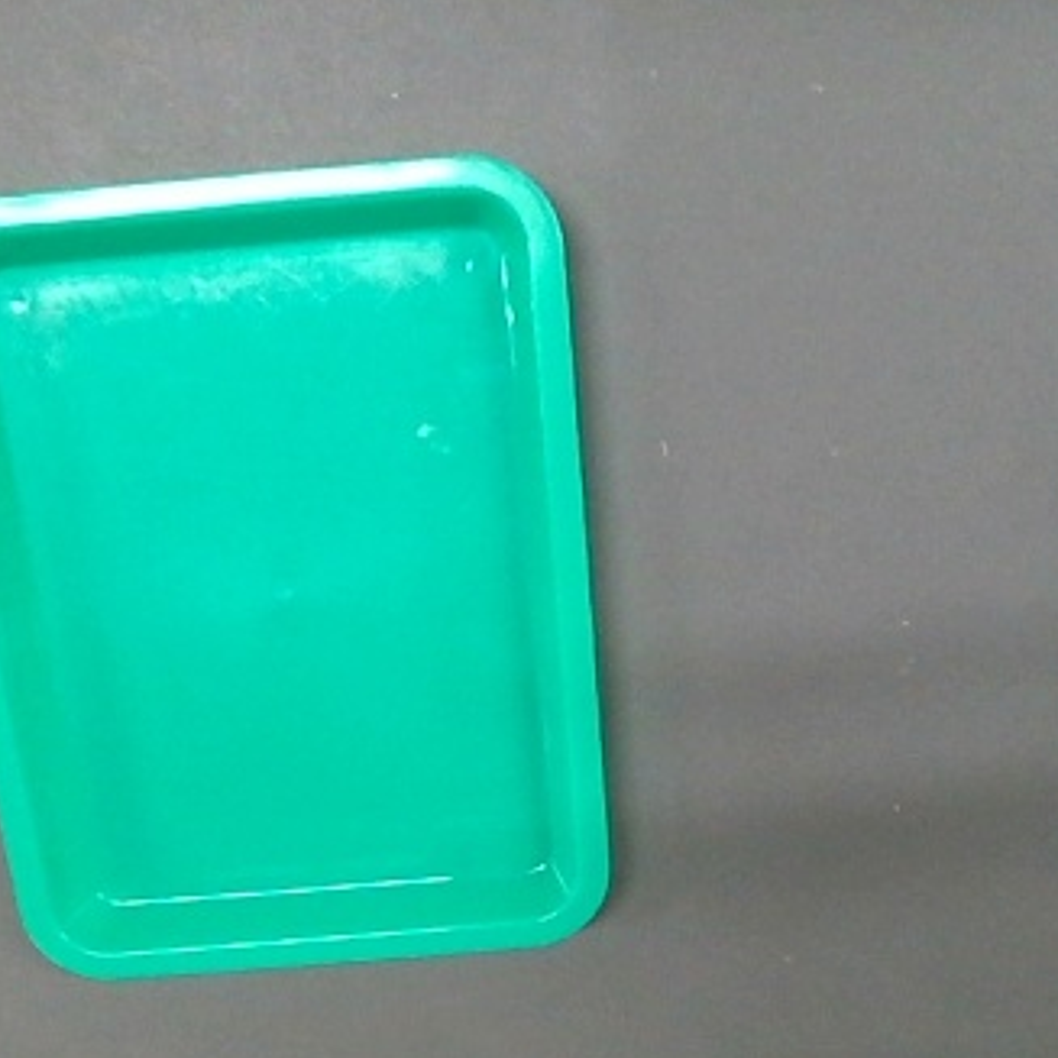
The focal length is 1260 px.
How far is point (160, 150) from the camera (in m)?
0.497
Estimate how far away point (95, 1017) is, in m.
0.602
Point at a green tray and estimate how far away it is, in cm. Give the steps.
Position in the image: (247, 422)
Edges: (219, 178), (288, 964)
Apparent size = √((288 - 219)² + (964 - 178)²) = 789 px
Physical size ≈ 33.1 cm
Distance = focal length · physical size / apparent size = 1260 · 33.1 / 789 = 52.9 cm
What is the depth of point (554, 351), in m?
0.492
